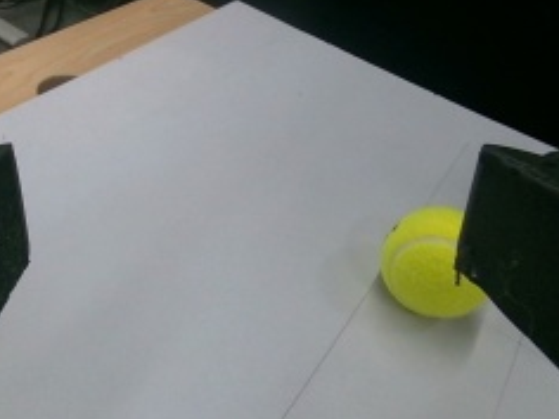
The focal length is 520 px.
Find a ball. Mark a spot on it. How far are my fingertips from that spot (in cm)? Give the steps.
Where the fingertips would meet: at (233, 193), depth ≈ 10.8 cm
Ball: at (429, 263), depth ≈ 28.6 cm
Ahead = object depth - fingertip depth = 28.6 - 10.8 = 17.8 cm
Right of the fingertips ≈ 11.8 cm
Down from the fingertips ≈ 3.2 cm
Straight-line distance = √(ahead² + right² + down²) = √(17.8² + 11.8² + 3.2²) = 21.6 cm
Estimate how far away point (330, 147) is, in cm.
43.3
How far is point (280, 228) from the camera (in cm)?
35.9
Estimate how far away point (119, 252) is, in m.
0.324
